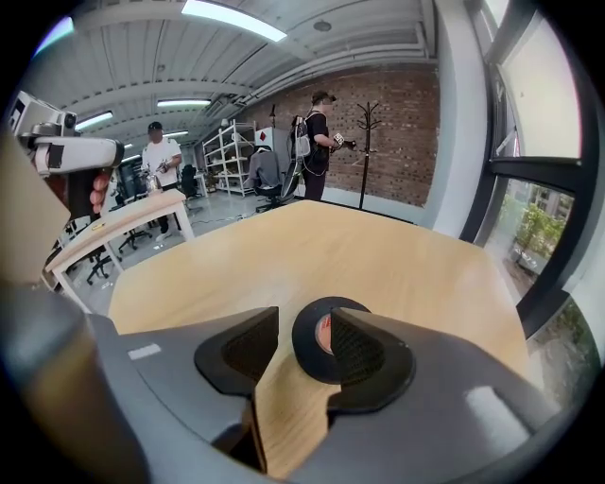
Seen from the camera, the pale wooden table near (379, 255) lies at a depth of 0.24 m.
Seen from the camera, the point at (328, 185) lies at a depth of 2.74 m.
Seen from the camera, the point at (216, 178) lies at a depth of 4.89 m.
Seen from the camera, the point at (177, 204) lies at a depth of 0.67 m.
